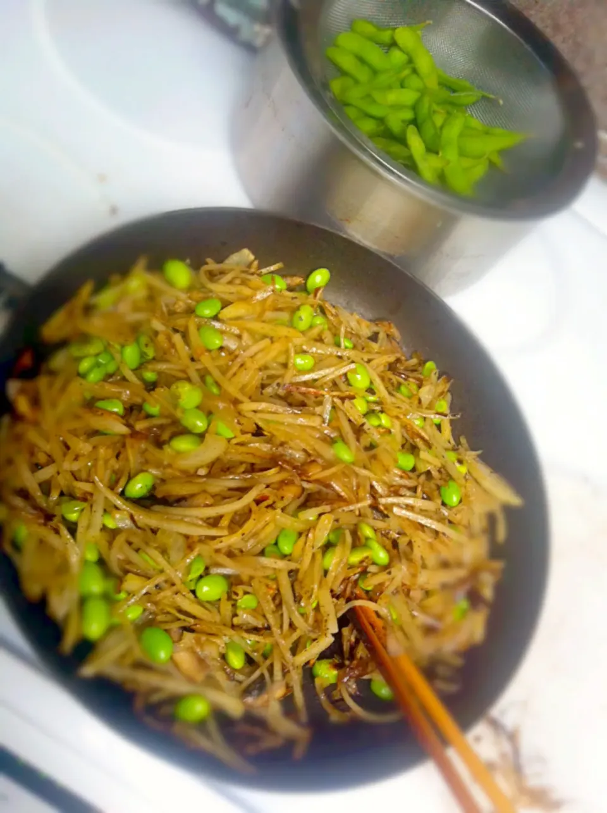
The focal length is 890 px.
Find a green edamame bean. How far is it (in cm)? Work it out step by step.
Position in the image: (487, 143)
Opposite edges: (459, 147), (526, 136)
Size in the image = √((526 − 459)² + (147 − 136)²) = 68 px
Real size ≈ 4.5 cm
Distance = focal length × real size ÷ size in the image = 890 × 4.5 ÷ 68 = 58.9 cm
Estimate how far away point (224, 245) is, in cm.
56.9
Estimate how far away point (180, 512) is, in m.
0.499
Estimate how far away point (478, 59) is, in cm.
65.2
